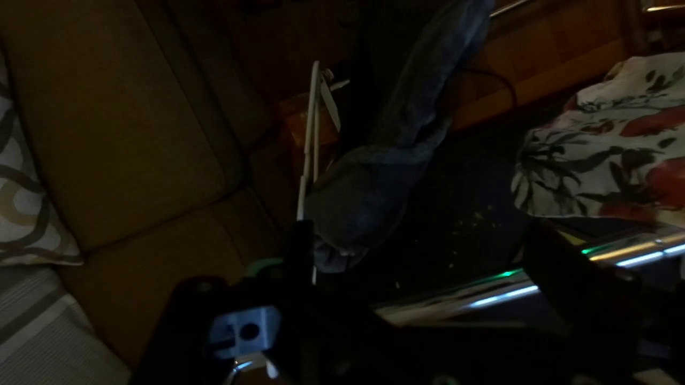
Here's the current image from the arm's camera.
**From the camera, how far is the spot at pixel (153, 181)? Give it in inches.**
I'd estimate 27.6 inches.

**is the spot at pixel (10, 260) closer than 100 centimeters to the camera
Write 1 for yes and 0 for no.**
1

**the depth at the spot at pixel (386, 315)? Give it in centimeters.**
26.2 centimeters or so.

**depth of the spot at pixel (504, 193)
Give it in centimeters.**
Around 65.2 centimeters.

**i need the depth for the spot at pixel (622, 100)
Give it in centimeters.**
Approximately 39.9 centimeters.

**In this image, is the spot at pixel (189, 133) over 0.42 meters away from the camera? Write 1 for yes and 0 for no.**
1

